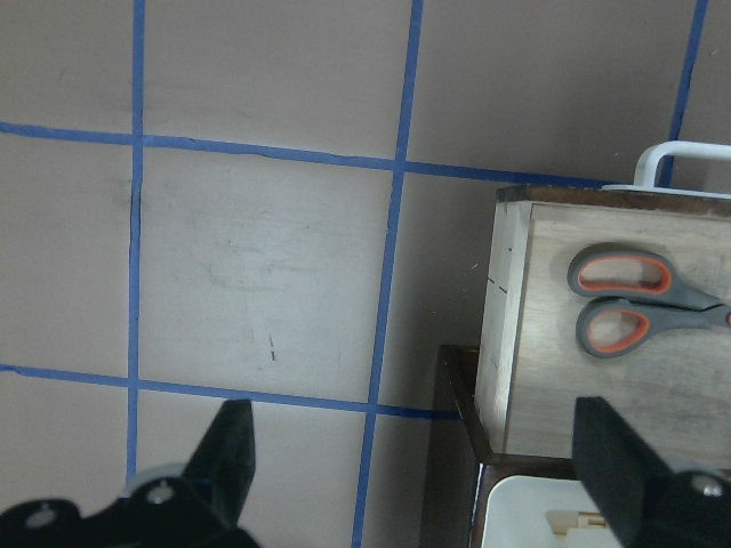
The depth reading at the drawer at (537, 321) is 380 mm.
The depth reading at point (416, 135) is 478 mm.
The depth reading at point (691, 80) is 464 mm.
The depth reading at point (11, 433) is 543 mm.
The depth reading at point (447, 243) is 496 mm.
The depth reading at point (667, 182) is 481 mm.
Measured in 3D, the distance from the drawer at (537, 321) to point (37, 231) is 457 mm.
